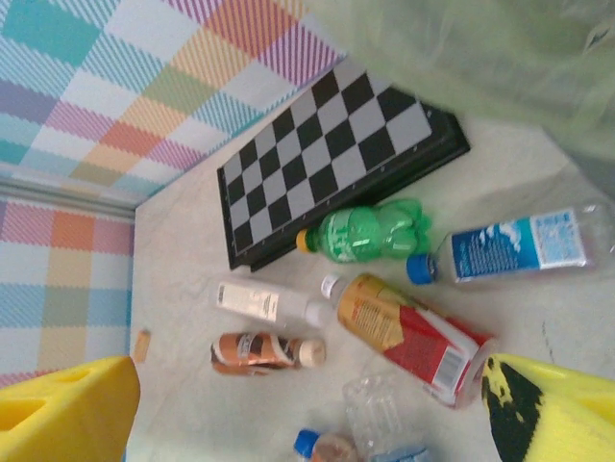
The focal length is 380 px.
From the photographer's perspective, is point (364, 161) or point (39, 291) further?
point (39, 291)

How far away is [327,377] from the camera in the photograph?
0.459 metres

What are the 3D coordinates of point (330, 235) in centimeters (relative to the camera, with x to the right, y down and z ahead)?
(2.9, 0.3, 41.1)

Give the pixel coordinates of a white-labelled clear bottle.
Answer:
(264, 303)

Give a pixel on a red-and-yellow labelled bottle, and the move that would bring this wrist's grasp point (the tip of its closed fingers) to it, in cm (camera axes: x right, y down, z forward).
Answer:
(408,332), offset (9.0, 5.2, 23.4)

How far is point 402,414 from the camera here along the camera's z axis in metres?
0.387

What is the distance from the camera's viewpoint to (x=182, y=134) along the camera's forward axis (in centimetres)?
69.7

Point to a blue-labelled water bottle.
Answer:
[514, 245]

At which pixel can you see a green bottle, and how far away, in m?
[370, 232], 0.384 m

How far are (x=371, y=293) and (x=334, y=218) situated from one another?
0.095 metres

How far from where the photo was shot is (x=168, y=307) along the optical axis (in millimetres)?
747

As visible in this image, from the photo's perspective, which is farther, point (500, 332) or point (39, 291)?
point (39, 291)

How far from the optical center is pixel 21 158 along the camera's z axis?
0.722 metres

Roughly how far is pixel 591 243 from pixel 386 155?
20.1cm

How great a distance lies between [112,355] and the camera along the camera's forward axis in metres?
0.864

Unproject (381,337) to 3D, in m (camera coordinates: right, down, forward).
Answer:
(0.072, 0.096, 0.344)

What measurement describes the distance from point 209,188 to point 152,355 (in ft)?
1.183

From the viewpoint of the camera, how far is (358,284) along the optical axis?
382mm

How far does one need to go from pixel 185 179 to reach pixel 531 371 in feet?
2.548

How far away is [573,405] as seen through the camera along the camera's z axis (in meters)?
0.065

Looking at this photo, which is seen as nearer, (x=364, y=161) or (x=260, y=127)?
(x=364, y=161)

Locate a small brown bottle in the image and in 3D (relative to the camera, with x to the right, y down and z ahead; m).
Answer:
(260,351), at (-0.053, 0.150, 0.475)

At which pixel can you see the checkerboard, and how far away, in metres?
(327, 164), 0.460 metres
